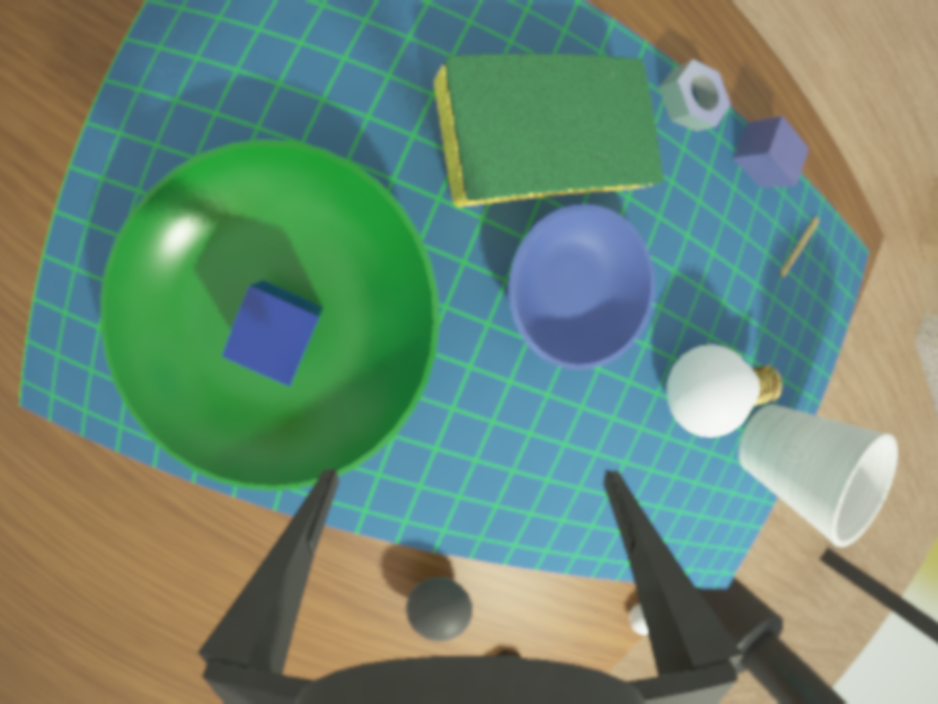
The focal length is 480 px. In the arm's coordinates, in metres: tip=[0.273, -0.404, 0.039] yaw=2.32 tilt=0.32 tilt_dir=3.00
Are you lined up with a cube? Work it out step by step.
Cube: at (272, 331)
Spot straight below the gripper: (427, 397)
Error right in the picture ≈ -0.074 m
Error up in the picture ≈ 0.047 m
Picture right, in the arm's axes = (cos(yaw), sin(yaw)) = (cos(2.32), sin(2.32)) = (-0.681, 0.732)
Picture up, in the arm's axes = (-sin(yaw), cos(yaw)) = (-0.732, -0.681)
Move = error right · picture right + error up · picture up = -0.074 · (-0.681, 0.732) + 0.047 · (-0.732, -0.681) = (0.016, -0.086) m
New position = tip + move = (0.273, -0.404) + (0.016, -0.086) = (0.289, -0.490) m
Length of the move = √(0.016² + (-0.086)²) = 0.087 m
Lined up (within 0.02 m)? 0.087 ≥ 0.02, so no
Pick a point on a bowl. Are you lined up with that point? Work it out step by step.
Bowl: at (301, 251)
Spot straight below the gripper: (427, 397)
Error right in the picture ≈ -0.063 m
Error up in the picture ≈ 0.081 m
Picture right, in the arm's axes = (cos(yaw), sin(yaw)) = (cos(2.32), sin(2.32)) = (-0.681, 0.732)
Picture up, in the arm's axes = (-sin(yaw), cos(yaw)) = (-0.732, -0.681)
Move = error right · picture right + error up · picture up = -0.063 · (-0.681, 0.732) + 0.081 · (-0.732, -0.681) = (-0.016, -0.101) m
New position = tip + move = (0.273, -0.404) + (-0.016, -0.101) = (0.257, -0.505) m
Length of the move = √((-0.016)² + (-0.101)²) = 0.102 m
Lined up (within 0.02 m)? 0.102 ≥ 0.02, so no
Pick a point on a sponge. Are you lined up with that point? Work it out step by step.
Sponge: at (546, 126)
Spot straight below the gripper: (427, 397)
Error right in the picture ≈ 0.053 m
Error up in the picture ≈ 0.142 m
Picture right, in the arm's axes = (cos(yaw), sin(yaw)) = (cos(2.32), sin(2.32)) = (-0.681, 0.732)
Picture up, in the arm's axes = (-sin(yaw), cos(yaw)) = (-0.732, -0.681)
Move = error right · picture right + error up · picture up = 0.053 · (-0.681, 0.732) + 0.142 · (-0.732, -0.681) = (-0.140, -0.058) m
New position = tip + move = (0.273, -0.404) + (-0.140, -0.058) = (0.133, -0.462) m
Length of the move = √((-0.140)² + (-0.058)²) = 0.152 m
Lined up (within 0.02 m)? 0.152 ≥ 0.02, so no
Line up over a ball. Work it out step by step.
Ball: at (438, 609)
Spot straight below the gripper: (427, 397)
Error right in the picture ≈ -0.003 m
Error up in the picture ≈ -0.120 m
Picture right, in the arm's axes = (cos(yaw), sin(yaw)) = (cos(2.32), sin(2.32)) = (-0.681, 0.732)
Picture up, in the arm's axes = (-sin(yaw), cos(yaw)) = (-0.732, -0.681)
Move = error right · picture right + error up · picture up = -0.003 · (-0.681, 0.732) + (-0.120) · (-0.732, -0.681) = (0.090, 0.080) m
New position = tip + move = (0.273, -0.404) + (0.090, 0.080) = (0.363, -0.324) m
Length of the move = √(0.090² + 0.080²) = 0.120 m
Lined up before the move (within 0.02 m)? 0.120 ≥ 0.02, so no
